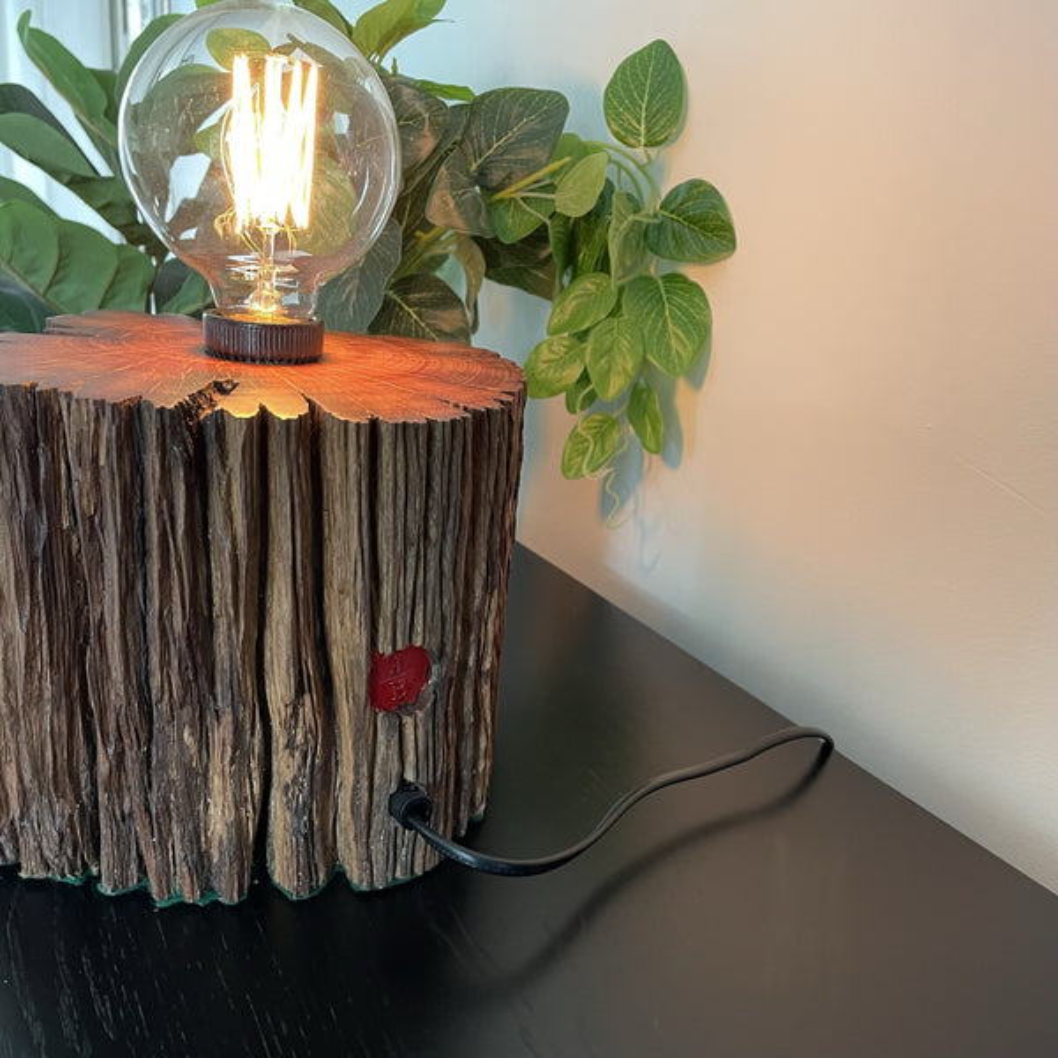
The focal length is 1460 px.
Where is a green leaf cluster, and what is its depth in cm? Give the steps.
Pixel: (625, 267)
Edges: (600, 471), (656, 41)
Apparent span = sqrt((656 - 600)^2 + (471 - 41)^2) = 434 px
Actual span ≈ 18.9 cm
Depth = focal length * actual span / apparent span = 1460 * 18.9 / 434 = 63.6 cm
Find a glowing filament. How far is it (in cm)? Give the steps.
Pixel: (272, 145)
Edges: (268, 235), (274, 55)
Apparent span = sqrt((274 - 268)^2 + (235 - 55)^2) = 180 px
Actual span ≈ 6.6 cm
Depth = focal length * actual span / apparent span = 1460 * 6.6 / 180 = 53.5 cm
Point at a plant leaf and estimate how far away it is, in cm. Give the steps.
Pixel: (73, 87)
Edges: (22, 14), (115, 170)
Apparent span = sqrt((115 - 22)^2 + (170 - 14)^2) = 182 px
Actual span ≈ 9.0 cm
Depth = focal length * actual span / apparent span = 1460 * 9.0 / 182 = 72.2 cm
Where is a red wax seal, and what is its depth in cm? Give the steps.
Pixel: (397, 678)
Edges: (372, 707), (424, 651)
Apparent span = sqrt((424 - 372)^2 + (707 - 651)^2) = 76 px
Actual span ≈ 2.5 cm
Depth = focal length * actual span / apparent span = 1460 * 2.5 / 76 = 48.0 cm
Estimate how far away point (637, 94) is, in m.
0.616
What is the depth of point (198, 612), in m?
0.462
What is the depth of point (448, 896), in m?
0.496
